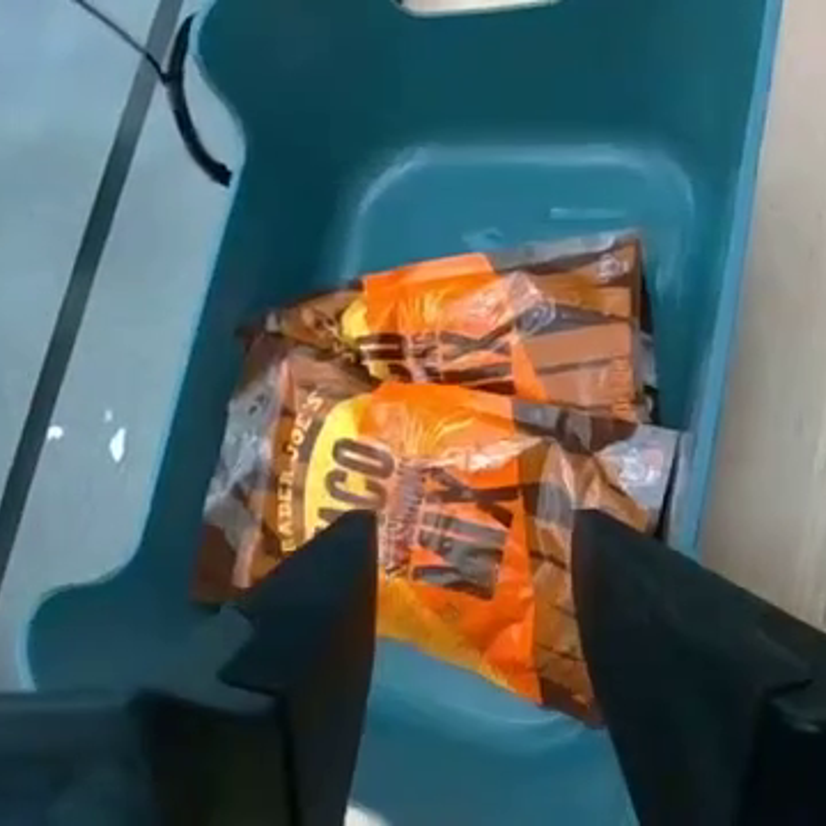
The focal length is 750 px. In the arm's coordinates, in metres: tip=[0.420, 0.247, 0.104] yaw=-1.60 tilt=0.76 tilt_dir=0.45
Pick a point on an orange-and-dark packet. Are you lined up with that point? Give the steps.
Orange-and-dark packet: pixel (478, 466)
Spot straight below the gripper: (601, 597)
Offset right in the picture: about -0.023 m
Offset up in the picture: about 0.031 m
Picture right, in the arm's axes = (cos(yaw), sin(yaw)) = (cos(-1.60), sin(-1.60)) = (-0.029, -1.000)
Picture up, in the arm's axes = (-sin(yaw), cos(yaw)) = (1.000, -0.029)
Move = offset right * picture right + offset up * picture up = -0.023 * (-0.029, -1.000) + 0.031 * (1.000, -0.029) = (0.032, 0.022) m
Goal = tip + move = (0.420, 0.247) + (0.032, 0.022) = (0.452, 0.269) m
Distance to move = sqrt(0.032^2 + 0.022^2) = 0.039 m
Lined up (within 0.02 m)? 0.039 >= 0.02, so no
